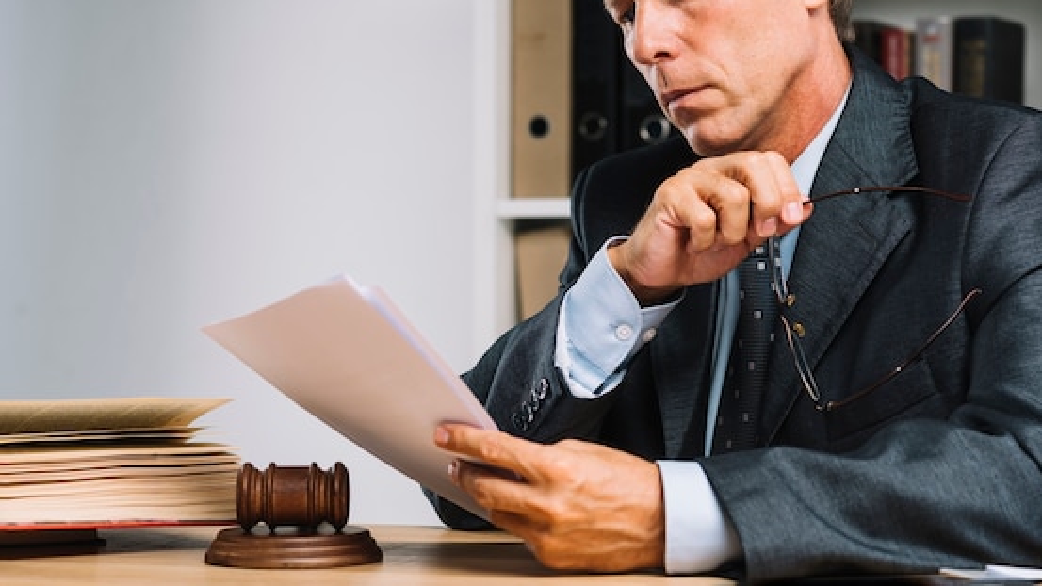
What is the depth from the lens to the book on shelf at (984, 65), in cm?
260.0
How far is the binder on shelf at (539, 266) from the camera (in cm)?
269.1
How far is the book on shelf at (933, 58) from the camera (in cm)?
261.9
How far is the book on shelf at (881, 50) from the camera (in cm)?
263.9
